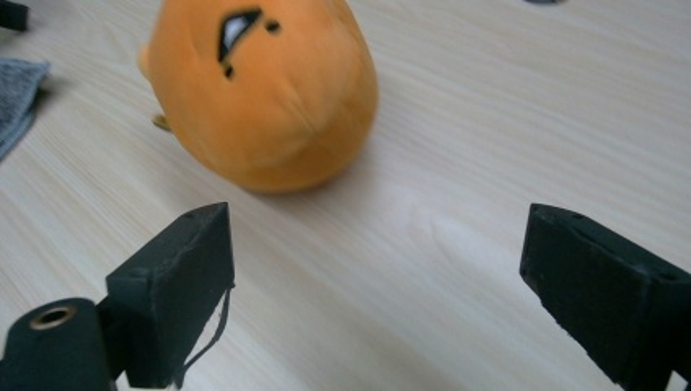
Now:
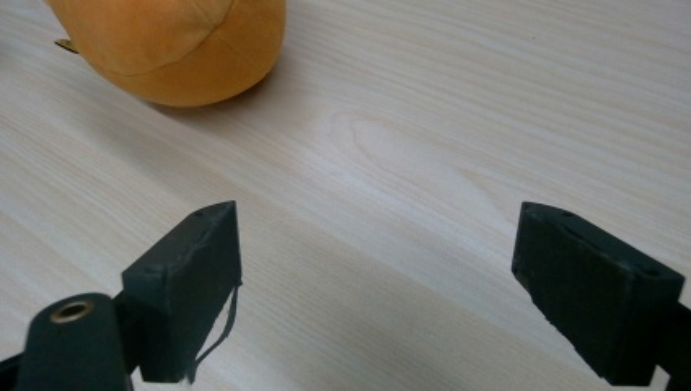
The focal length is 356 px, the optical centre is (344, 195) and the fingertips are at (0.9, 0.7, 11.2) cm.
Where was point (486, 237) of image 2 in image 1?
out of view
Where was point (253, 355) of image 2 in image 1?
out of view
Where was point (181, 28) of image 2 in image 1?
[285, 138]
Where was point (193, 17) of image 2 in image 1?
[298, 128]
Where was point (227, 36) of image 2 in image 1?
[325, 141]
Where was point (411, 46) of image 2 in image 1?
[493, 134]
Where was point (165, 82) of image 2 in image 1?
[257, 175]
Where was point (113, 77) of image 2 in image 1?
[205, 163]
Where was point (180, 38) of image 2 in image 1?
[282, 146]
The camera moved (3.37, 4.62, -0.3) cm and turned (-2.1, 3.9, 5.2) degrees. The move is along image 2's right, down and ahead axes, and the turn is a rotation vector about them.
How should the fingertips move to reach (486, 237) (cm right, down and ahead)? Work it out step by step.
Match in image 1: out of view, so can't triangulate
Depth by eye: about 18.1 cm
Right of the camera = (x - centre x) * depth / focal length = (486 - 344) * 18.1 / 356 = 7.2 cm
Down from the camera = (y - centre y) * depth / focal length = (237 - 195) * 18.1 / 356 = 2.1 cm
From the fingertips = (right, down, depth) - fingertips = (7.2, 2.1, 18.1) - (0.9, 0.7, 11.2) = (6.3, 1.4, 6.9) cm
Between the fingers? no
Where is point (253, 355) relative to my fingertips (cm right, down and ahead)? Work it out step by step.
Match in image 1: out of view, so can't triangulate
Depth by eye: about 15.9 cm
Right of the camera: about -4.1 cm
Down from the camera: about 7.3 cm
From the fingertips = (right, down, depth) - fingertips = (-4.1, 7.3, 15.9) - (0.9, 0.7, 11.2) = (-5.0, 6.6, 4.7) cm
Between the fingers? no
